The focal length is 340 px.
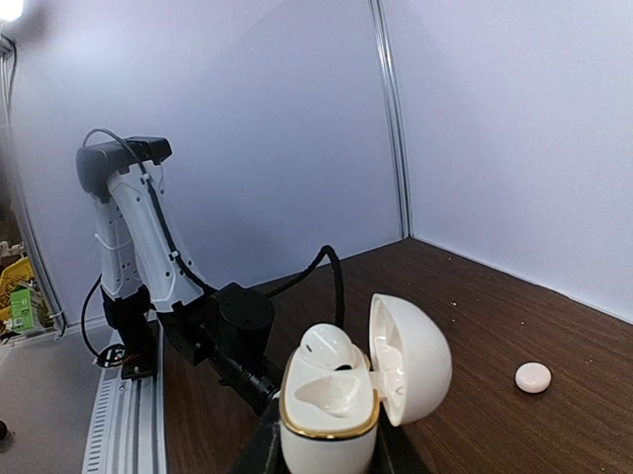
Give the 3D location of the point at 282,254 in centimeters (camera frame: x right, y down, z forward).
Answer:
(-10.1, 5.1, 87.5)

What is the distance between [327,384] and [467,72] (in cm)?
76.3

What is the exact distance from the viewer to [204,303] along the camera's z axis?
15.04 inches

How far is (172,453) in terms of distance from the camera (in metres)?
0.33

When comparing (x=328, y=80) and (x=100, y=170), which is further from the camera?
(x=328, y=80)

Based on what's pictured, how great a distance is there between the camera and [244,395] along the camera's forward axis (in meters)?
0.34

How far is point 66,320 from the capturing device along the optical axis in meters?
0.66

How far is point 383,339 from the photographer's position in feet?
0.28

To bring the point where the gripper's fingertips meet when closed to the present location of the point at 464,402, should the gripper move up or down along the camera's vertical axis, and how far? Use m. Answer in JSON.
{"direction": "down", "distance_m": 0.156}

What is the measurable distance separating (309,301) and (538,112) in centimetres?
59.7

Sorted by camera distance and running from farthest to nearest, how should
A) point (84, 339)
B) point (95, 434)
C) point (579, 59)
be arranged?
point (84, 339)
point (579, 59)
point (95, 434)

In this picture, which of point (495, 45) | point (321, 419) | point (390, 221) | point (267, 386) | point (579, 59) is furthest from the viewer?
point (390, 221)

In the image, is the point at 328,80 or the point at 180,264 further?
the point at 328,80

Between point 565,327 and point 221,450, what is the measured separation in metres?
0.55

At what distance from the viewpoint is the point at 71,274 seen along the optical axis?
2.144 feet

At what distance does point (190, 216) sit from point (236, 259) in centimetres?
16.0

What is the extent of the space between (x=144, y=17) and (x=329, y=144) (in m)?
0.58

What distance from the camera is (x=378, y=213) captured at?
97.8cm

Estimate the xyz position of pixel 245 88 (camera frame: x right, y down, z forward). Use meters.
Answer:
(-0.182, -0.353, 0.743)

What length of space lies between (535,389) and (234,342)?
365mm

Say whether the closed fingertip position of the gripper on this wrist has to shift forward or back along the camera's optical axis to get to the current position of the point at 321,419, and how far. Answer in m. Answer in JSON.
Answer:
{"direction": "back", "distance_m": 0.027}

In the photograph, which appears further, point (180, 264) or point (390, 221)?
point (390, 221)

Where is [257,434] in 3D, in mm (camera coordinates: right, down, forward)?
(-16, 49, 72)

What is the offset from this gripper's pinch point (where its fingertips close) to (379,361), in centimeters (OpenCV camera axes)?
(1.4, -2.1, -0.7)

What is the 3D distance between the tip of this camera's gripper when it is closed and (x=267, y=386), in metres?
0.26

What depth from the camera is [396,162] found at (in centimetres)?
95.7

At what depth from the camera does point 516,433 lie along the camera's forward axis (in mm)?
291
